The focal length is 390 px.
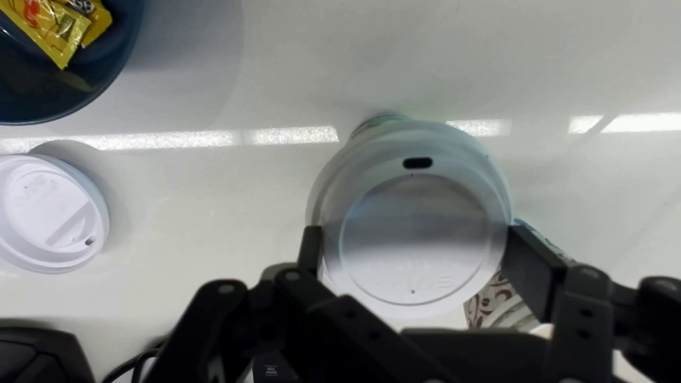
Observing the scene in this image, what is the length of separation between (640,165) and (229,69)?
0.289 m

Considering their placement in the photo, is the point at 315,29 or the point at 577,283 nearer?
the point at 577,283

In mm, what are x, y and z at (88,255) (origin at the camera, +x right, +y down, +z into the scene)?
(-196, 47, 300)

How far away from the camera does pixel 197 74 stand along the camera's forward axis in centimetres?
26.0

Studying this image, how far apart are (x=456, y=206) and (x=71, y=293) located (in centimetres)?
34.3

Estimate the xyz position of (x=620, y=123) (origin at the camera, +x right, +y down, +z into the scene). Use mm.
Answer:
(185, -47, 261)

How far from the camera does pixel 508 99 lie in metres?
0.258

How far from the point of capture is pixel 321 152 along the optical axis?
27.7 cm

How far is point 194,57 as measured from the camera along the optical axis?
0.256 meters

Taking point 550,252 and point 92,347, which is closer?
point 550,252

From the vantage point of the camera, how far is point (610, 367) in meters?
0.074

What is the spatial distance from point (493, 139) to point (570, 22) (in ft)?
0.268

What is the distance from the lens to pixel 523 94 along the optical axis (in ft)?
0.842

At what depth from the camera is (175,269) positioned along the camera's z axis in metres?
0.321

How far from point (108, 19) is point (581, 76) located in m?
0.296

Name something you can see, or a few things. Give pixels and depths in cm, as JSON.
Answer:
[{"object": "lid", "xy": [412, 287], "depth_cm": 16.1}]

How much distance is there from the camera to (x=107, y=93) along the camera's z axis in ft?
0.875

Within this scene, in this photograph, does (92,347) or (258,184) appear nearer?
(258,184)
